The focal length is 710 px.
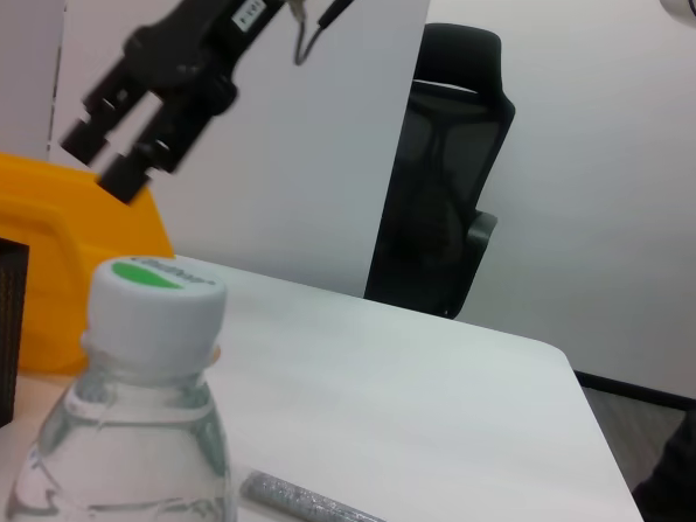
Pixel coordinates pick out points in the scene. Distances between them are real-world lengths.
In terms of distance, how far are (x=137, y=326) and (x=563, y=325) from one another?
9.028 feet

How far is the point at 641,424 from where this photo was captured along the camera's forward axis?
2.691m

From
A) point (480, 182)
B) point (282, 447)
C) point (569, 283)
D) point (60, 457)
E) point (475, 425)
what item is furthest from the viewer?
point (569, 283)

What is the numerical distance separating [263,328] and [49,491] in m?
0.496

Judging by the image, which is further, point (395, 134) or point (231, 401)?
point (395, 134)

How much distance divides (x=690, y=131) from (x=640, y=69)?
0.285 meters

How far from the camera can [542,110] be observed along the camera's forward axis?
2.542 meters

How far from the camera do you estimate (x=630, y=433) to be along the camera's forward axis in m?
2.584

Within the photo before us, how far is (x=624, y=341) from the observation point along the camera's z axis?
2.760 meters

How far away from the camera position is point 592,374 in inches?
109.81

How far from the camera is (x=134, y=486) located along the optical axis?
16.0 cm

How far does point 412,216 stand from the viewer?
88.97 inches

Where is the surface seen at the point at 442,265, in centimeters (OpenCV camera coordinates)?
(29.3, 1.5, 222.1)

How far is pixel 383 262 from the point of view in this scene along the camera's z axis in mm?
2261

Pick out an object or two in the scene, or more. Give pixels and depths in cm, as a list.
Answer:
- black office chair [444,195]: 225.2 cm

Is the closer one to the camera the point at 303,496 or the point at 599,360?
the point at 303,496

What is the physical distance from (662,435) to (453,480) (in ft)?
8.108

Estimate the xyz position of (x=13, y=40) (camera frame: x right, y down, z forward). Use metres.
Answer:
(-0.345, -0.228, 0.733)
